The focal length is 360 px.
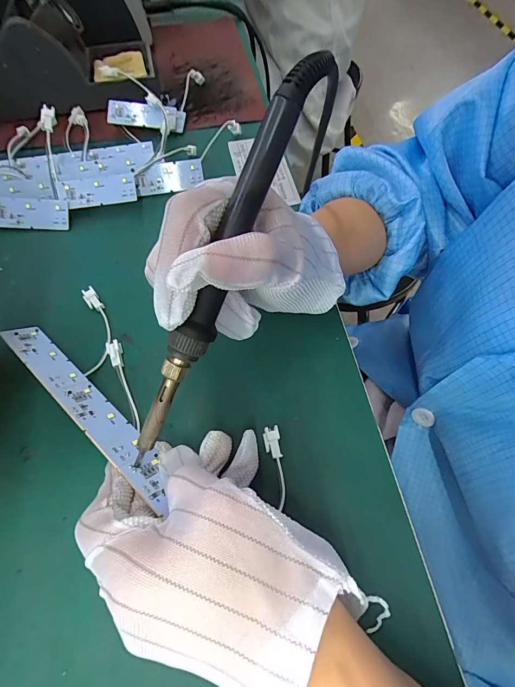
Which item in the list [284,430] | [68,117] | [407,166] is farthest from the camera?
[68,117]

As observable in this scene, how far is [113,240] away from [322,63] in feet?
0.685

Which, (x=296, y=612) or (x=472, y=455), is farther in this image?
(x=472, y=455)

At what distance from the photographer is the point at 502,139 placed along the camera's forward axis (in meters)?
0.236

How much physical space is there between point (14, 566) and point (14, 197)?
27.7cm

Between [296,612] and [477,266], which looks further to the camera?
[477,266]

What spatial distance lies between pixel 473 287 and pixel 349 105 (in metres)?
0.916

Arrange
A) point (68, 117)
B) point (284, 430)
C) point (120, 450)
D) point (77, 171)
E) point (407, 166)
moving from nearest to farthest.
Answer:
point (120, 450) < point (284, 430) < point (407, 166) < point (77, 171) < point (68, 117)

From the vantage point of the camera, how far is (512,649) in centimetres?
30.0

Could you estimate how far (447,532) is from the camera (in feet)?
1.055

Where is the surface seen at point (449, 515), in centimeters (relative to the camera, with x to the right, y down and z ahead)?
(17.3, 15.5, 32.2)

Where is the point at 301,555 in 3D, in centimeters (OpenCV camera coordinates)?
(1.6, 7.8, 13.1)

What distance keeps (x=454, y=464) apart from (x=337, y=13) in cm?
92.2

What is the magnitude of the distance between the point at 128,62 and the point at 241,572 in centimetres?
48.3

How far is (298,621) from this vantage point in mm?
117

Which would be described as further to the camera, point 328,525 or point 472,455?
point 472,455

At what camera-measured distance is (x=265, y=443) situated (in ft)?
0.716

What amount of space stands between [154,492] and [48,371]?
106 millimetres

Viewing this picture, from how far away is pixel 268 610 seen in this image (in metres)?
0.120

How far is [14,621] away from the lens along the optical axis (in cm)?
18.1

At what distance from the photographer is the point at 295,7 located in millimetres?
720

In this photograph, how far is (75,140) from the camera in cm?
35.4

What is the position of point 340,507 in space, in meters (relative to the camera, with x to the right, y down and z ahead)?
(0.048, 0.094, 0.205)
